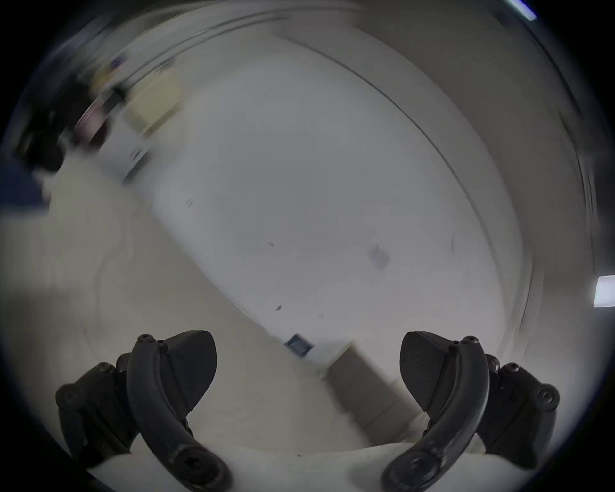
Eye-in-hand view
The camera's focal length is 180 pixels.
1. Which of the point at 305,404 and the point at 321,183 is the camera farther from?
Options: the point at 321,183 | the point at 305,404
the point at 321,183
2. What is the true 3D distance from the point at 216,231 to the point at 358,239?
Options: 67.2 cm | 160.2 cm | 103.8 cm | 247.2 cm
103.8 cm
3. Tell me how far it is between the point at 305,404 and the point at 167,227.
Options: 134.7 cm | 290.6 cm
134.7 cm
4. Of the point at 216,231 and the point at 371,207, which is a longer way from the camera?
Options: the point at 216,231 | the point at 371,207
the point at 371,207
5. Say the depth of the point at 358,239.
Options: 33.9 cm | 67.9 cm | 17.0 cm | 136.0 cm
136.0 cm
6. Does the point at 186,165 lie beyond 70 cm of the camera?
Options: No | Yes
Yes
